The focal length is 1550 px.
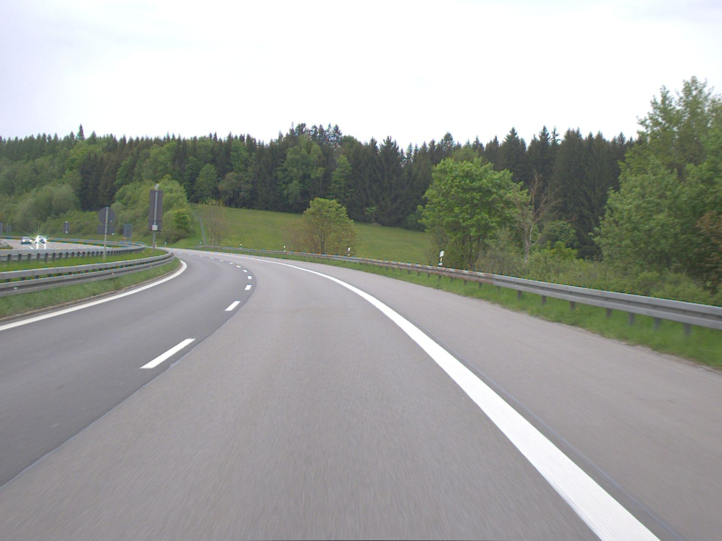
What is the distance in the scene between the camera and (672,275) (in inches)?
1868

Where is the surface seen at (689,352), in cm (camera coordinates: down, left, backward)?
(117, -469, -2207)

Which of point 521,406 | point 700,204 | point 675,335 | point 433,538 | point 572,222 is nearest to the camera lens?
point 433,538

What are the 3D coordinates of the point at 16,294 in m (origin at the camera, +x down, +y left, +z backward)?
(0.52, 7.55, -33.86)

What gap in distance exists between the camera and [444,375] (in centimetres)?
1867

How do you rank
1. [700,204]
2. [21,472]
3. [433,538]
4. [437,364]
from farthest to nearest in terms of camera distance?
[700,204]
[437,364]
[21,472]
[433,538]

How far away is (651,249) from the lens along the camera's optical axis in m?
47.9

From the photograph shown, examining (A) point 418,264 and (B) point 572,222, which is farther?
(B) point 572,222

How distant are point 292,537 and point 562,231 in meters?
72.3

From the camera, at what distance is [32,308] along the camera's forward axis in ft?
112

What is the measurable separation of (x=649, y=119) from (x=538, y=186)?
23.6 metres

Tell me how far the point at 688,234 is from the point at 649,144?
327 inches

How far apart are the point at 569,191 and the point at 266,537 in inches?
2838

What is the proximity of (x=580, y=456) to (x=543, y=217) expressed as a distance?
2709 inches

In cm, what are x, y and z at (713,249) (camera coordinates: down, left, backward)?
(-63, -1099, -4815)

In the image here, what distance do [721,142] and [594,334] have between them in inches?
953

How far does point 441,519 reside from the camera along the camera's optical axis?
869 centimetres

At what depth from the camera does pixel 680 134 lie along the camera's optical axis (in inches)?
2156

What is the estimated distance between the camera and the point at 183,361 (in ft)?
67.5

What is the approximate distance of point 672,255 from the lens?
47.9 m

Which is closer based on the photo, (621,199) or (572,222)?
(621,199)

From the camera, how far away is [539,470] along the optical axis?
10643 mm

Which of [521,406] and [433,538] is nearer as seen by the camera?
[433,538]
